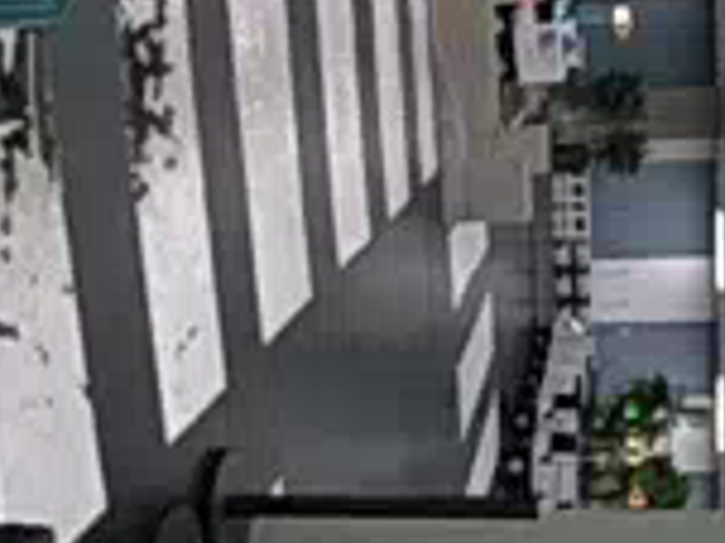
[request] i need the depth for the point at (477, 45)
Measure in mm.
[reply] 7141 millimetres.
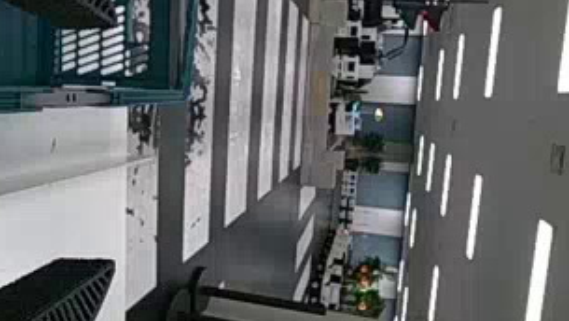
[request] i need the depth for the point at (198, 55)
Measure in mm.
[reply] 2451 millimetres.
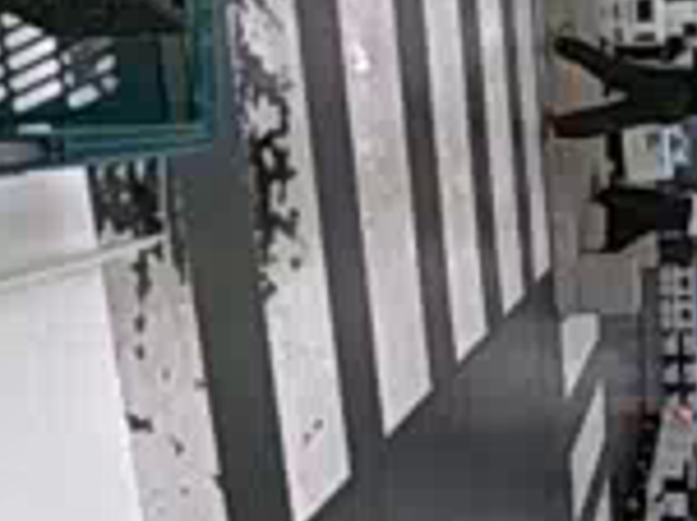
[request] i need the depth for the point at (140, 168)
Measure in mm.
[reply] 2110 millimetres.
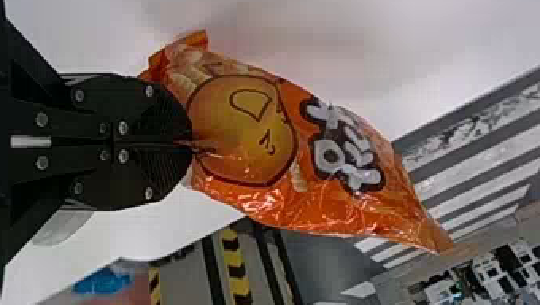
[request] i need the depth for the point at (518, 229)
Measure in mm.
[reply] 5606 millimetres.
